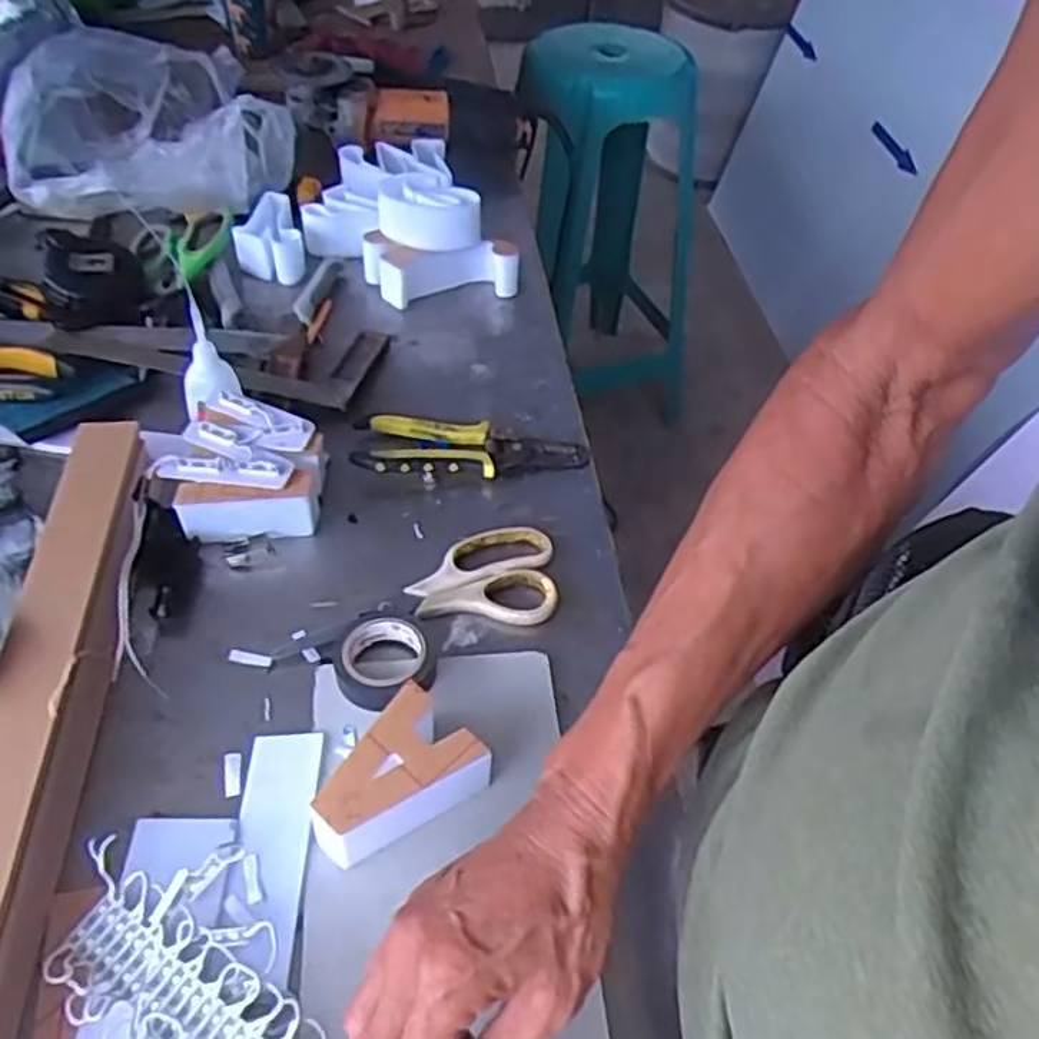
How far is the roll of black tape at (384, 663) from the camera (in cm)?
52.0
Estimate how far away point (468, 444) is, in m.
0.65
